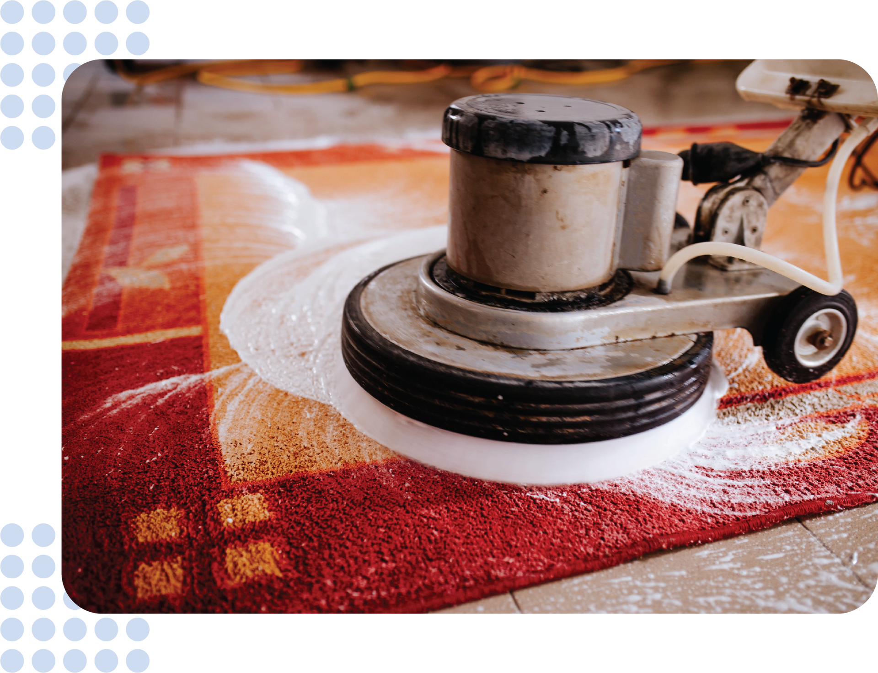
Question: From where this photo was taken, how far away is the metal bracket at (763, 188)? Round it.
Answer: 1.19 meters

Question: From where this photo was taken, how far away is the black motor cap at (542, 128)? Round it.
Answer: 1.01 meters

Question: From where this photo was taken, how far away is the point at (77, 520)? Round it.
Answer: 0.98 meters

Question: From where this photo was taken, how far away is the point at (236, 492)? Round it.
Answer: 1.02 meters

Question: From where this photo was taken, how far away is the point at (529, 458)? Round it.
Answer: 1.04 meters

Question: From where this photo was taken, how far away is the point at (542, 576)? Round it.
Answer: 0.93 meters

